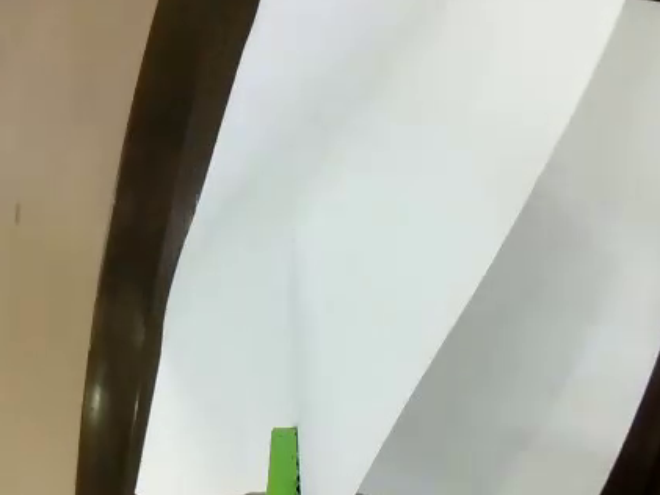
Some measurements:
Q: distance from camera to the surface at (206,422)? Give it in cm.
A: Maybe 26.1 centimeters.
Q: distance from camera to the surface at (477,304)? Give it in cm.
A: It's 18.8 centimeters away.
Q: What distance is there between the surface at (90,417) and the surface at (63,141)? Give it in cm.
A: Estimated: 20.6 centimeters.
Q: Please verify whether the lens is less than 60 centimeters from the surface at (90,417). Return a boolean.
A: true
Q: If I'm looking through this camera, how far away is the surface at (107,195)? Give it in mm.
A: It's about 337 millimeters away.
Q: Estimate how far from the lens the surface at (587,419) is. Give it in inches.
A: 6.4 inches from the camera.
